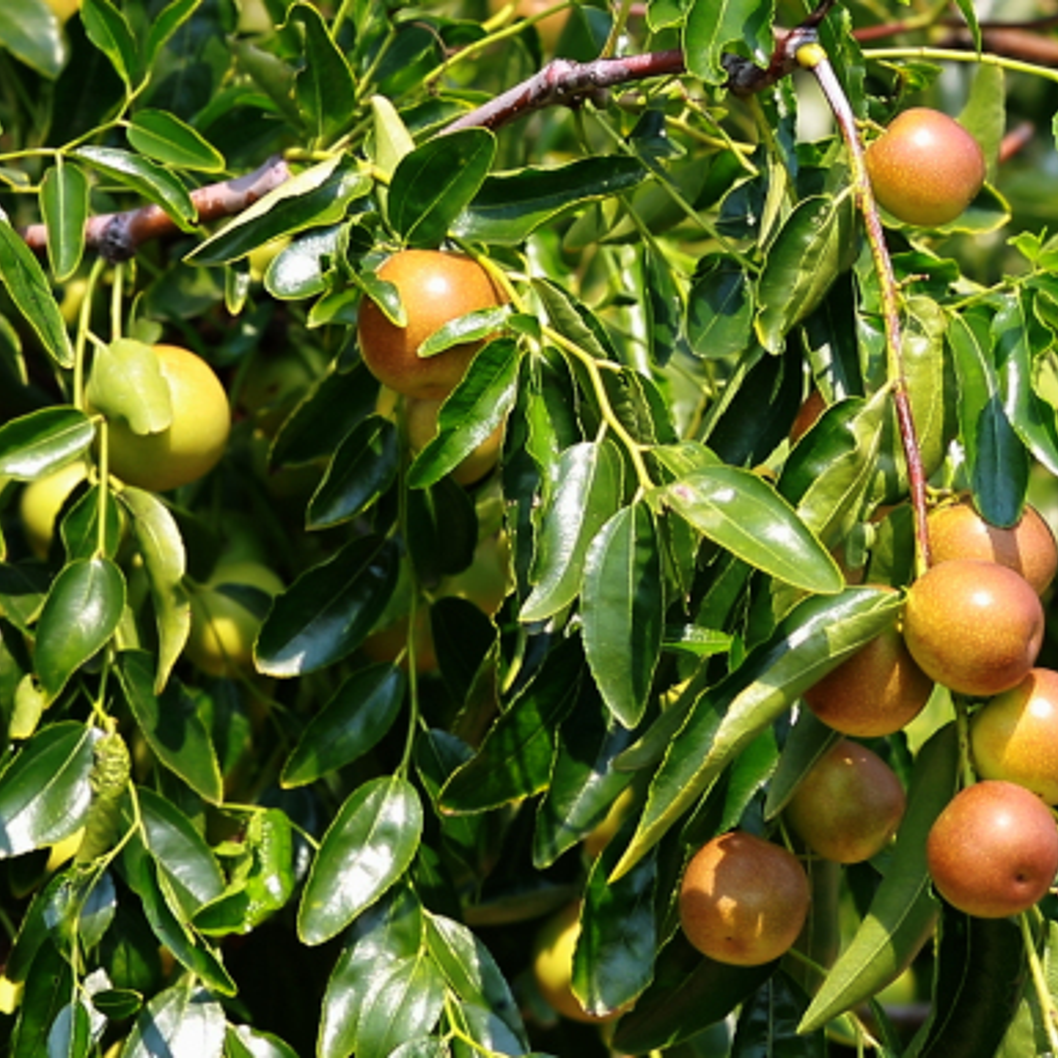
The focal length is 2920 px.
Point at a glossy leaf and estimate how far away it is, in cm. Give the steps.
Pixel: (757, 702)
Opposite edges: (616, 875), (867, 589)
Apparent span = √((867 − 616)² + (875 − 589)²) = 381 px
Physical span ≈ 7.5 cm
Distance = focal length × physical span ÷ apparent span = 2920 × 7.5 ÷ 381 = 57.5 cm
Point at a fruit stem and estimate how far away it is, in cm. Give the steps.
Pixel: (888, 292)
Opposite edges: (817, 45), (927, 567)
Apparent span = √((927 − 817)² + (567 − 45)²) = 533 px
Physical span ≈ 11.6 cm
Distance = focal length × physical span ÷ apparent span = 2920 × 11.6 ÷ 533 = 63.5 cm
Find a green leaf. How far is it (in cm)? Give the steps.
Pixel: (894, 894)
Opposite edges: (809, 1031), (954, 729)
Apparent span = √((954 − 809)² + (1031 − 729)²) = 335 px
Physical span ≈ 6.9 cm
Distance = focal length × physical span ÷ apparent span = 2920 × 6.9 ÷ 335 = 60.1 cm
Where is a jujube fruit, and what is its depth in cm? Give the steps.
Pixel: (424, 317)
Opposite edges: (397, 391), (452, 254)
Apparent span = √((452 − 397)² + (391 − 254)²) = 148 px
Physical span ≈ 3.2 cm
Distance = focal length × physical span ÷ apparent span = 2920 × 3.2 ÷ 148 = 63.1 cm
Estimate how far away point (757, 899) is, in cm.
60.7
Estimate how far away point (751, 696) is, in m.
0.570
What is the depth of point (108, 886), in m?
0.667
